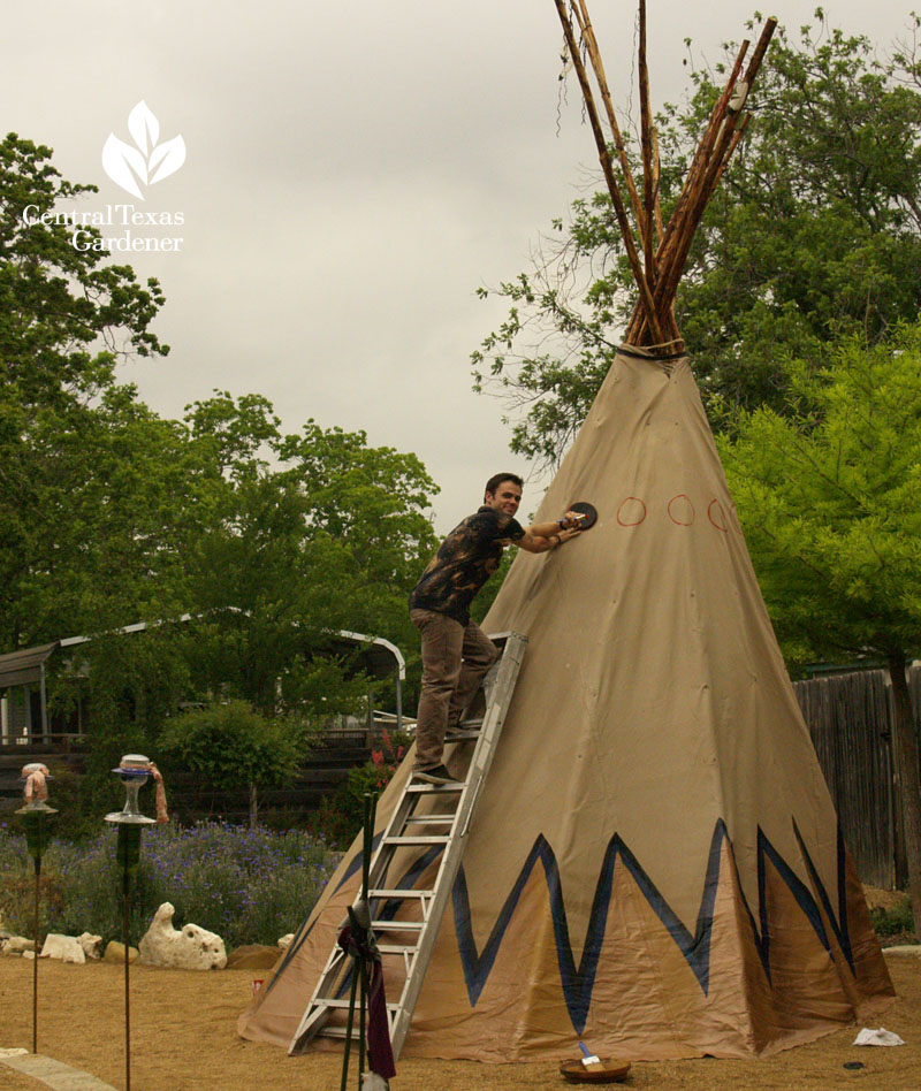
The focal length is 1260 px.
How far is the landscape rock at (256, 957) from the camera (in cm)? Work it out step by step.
Endpoints: (227, 956), (278, 959)
True size ≈ 37.2 cm
Size in the image = √((278 − 227)² + (959 − 956)²) = 51 px
Distance = focal length × true size ÷ size in the image = 1260 × 37.2 ÷ 51 = 919.1 cm
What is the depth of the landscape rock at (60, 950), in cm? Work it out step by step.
Endpoints: (40, 950), (86, 960)
True size ≈ 35.7 cm
Size in the image = √((86 − 40)² + (960 − 950)²) = 47 px
Distance = focal length × true size ÷ size in the image = 1260 × 35.7 ÷ 47 = 957.1 cm
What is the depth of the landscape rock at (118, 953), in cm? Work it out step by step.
Endpoints: (104, 950), (139, 958)
True size ≈ 27.1 cm
Size in the image = √((139 − 104)² + (958 − 950)²) = 36 px
Distance = focal length × true size ÷ size in the image = 1260 × 27.1 ÷ 36 = 948.5 cm
